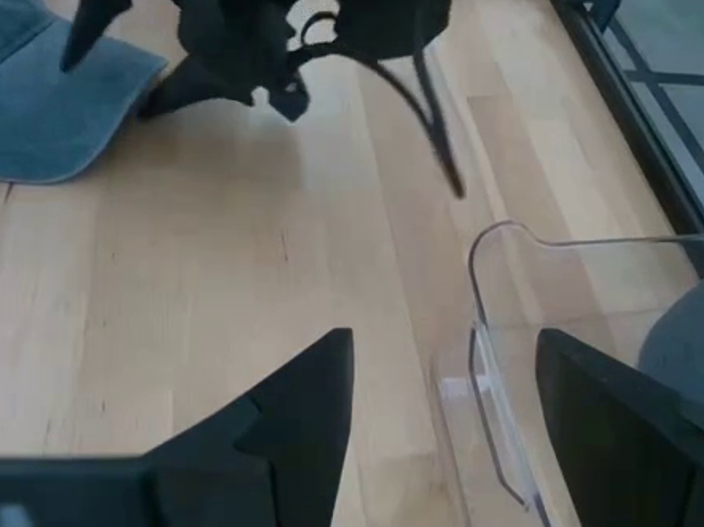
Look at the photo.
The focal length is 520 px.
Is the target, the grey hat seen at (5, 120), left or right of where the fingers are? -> left
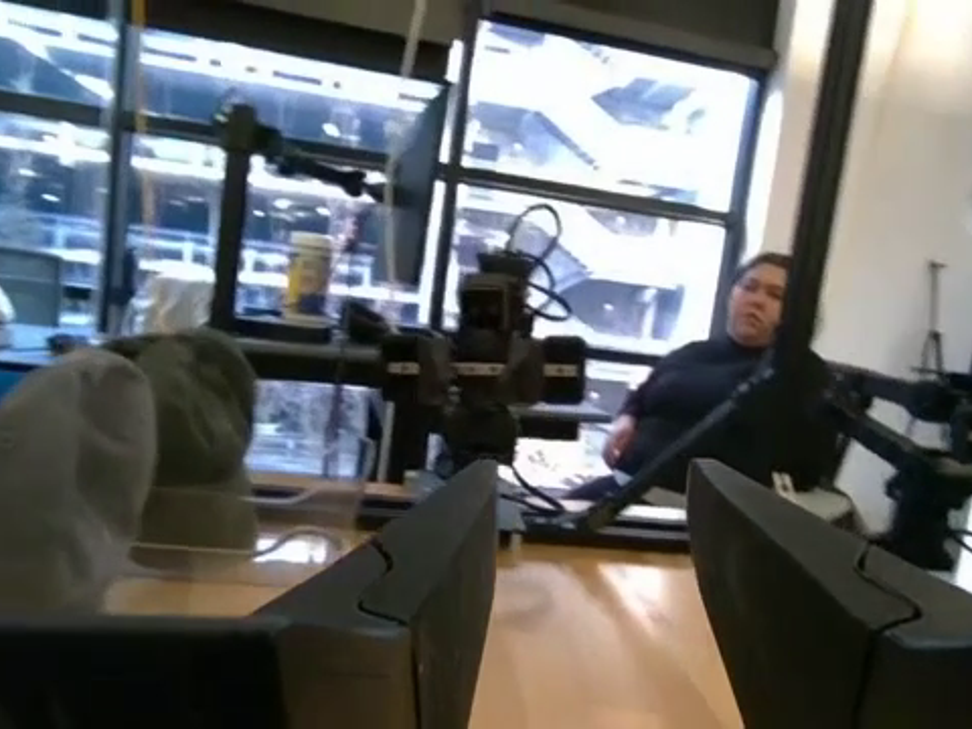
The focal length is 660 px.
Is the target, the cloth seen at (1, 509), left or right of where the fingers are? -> left
